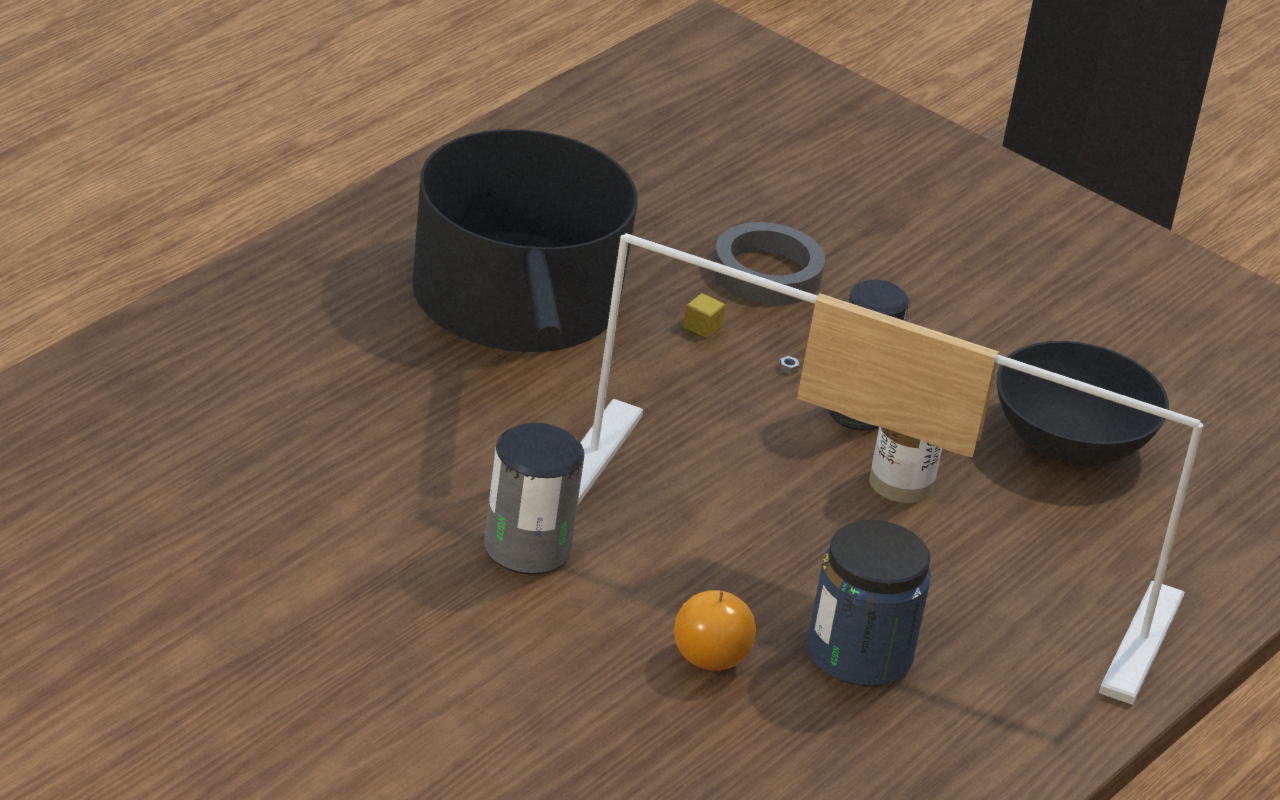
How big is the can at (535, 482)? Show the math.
Real size ≈ 12.8 cm
Edges: (522, 573), (544, 423)
Size in pixels = √((544 - 522)² + (573 - 423)²) = 152 px
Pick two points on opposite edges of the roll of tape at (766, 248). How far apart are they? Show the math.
Real size ≈ 10.3 cm
Edges: (721, 234), (823, 267)
Size in pixels = √((823 - 721)² + (267 - 234)²) = 107 px
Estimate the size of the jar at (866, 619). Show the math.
Real size ≈ 13.5 cm
Edges: (854, 683), (886, 521)
Size in pixels = √((886 - 854)² + (683 - 521)²) = 165 px
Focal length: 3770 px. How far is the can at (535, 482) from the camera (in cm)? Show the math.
Distance from the camera = focal length · real size / size in pixels = 3770 · 12.8 / 152 = 317.5 cm
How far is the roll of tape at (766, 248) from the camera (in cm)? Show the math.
Distance from the camera = focal length · real size / size in pixels = 3770 · 10.3 / 107 = 362.9 cm
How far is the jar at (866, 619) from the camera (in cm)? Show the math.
Distance from the camera = focal length · real size / size in pixels = 3770 · 13.5 / 165 = 308.5 cm
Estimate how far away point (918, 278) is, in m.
3.607
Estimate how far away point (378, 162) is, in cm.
486.9
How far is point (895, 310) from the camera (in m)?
3.319
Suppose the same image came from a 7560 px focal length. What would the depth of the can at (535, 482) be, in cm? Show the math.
Distance from the camera = focal length · real size / size in pixels = 7560 · 12.8 / 152 = 636.6 cm
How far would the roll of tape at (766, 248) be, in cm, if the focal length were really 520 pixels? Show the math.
Distance from the camera = focal length · real size / size in pixels = 520 · 10.3 / 107 = 50.1 cm
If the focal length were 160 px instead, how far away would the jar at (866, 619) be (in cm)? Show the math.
Distance from the camera = focal length · real size / size in pixels = 160 · 13.5 / 165 = 13.1 cm
